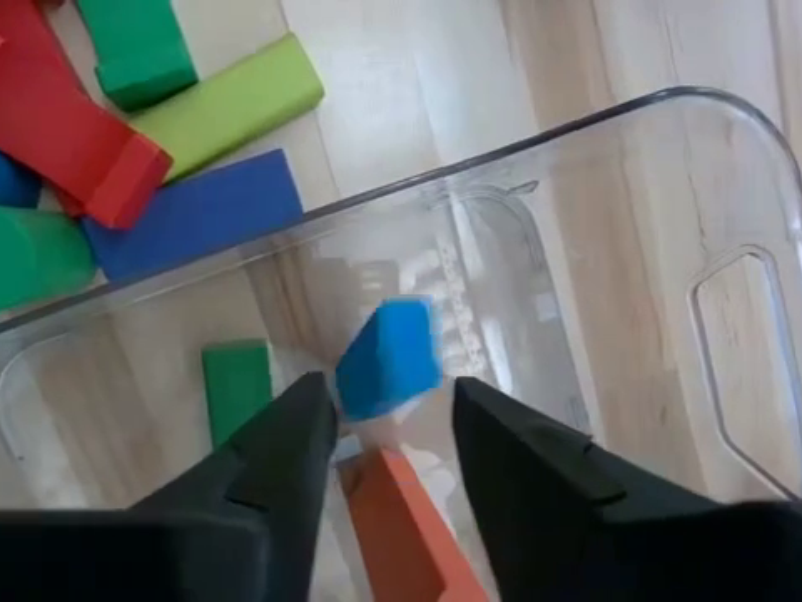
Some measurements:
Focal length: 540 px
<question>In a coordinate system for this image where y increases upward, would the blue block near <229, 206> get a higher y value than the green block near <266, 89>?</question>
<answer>no</answer>
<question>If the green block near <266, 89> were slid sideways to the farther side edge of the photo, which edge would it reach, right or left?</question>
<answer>right</answer>
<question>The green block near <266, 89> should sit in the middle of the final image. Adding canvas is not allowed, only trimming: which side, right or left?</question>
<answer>right</answer>
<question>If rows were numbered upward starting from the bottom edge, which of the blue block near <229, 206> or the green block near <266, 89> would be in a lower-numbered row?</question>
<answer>the blue block</answer>
